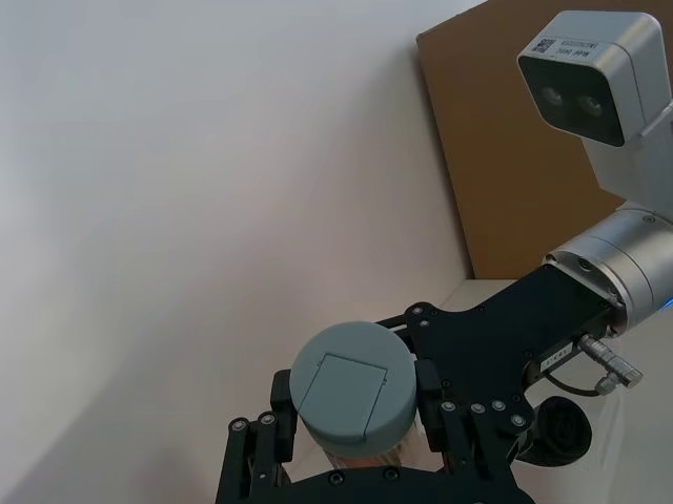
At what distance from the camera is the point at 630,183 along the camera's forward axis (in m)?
0.202

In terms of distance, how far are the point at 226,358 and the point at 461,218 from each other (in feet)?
1.887

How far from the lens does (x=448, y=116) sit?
0.782 metres

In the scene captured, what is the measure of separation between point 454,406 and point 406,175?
65.6 cm

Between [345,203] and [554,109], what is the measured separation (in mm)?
485

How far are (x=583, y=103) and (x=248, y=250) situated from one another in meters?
0.423

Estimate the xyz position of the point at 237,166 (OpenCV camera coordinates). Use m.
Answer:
(-0.126, -0.100, 0.518)

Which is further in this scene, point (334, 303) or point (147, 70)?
point (334, 303)

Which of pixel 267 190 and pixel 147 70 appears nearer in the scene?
pixel 147 70

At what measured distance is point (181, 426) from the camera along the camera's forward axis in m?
0.449

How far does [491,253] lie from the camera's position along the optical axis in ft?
2.781

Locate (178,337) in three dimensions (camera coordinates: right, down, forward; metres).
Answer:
(-0.176, 0.100, 0.453)

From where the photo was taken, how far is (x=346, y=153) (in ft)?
2.179

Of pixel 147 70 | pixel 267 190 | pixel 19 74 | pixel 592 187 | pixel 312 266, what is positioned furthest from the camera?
pixel 592 187

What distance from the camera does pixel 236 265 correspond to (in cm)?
51.1

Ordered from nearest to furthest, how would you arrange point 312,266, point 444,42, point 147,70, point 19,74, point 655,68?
point 655,68
point 19,74
point 147,70
point 312,266
point 444,42

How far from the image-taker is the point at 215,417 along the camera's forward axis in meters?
0.479

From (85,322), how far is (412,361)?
0.347 meters

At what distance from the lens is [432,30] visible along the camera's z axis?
28.80 inches

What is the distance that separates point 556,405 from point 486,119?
1.810ft

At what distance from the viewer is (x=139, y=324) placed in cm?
42.4

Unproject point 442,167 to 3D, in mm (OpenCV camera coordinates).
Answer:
(221, -168, 882)

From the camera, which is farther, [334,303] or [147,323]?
[334,303]
